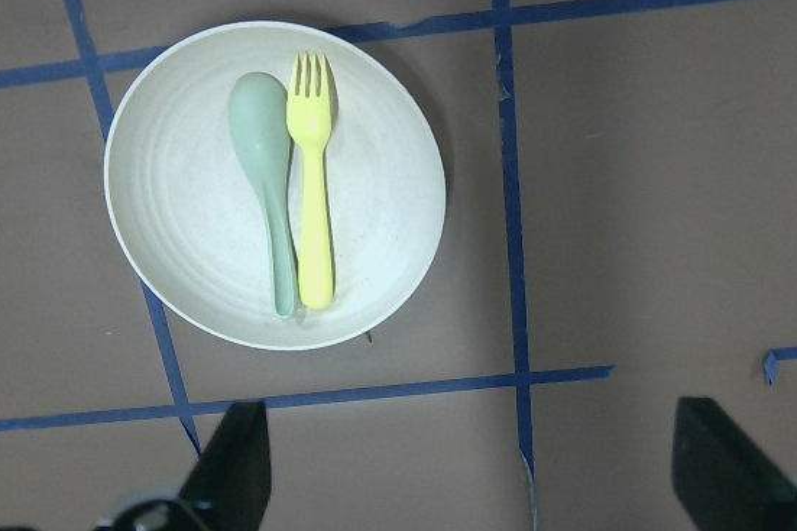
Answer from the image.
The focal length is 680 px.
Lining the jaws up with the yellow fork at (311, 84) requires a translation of 3.1 in left and 3.3 in up.
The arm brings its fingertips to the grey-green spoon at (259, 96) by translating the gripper 4.4 in left, 3.1 in up and 10.0 in forward.
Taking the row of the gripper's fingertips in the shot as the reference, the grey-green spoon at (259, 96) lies above it.
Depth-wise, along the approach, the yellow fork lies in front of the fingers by 9.7 in.
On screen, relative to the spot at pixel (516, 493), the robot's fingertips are higher.
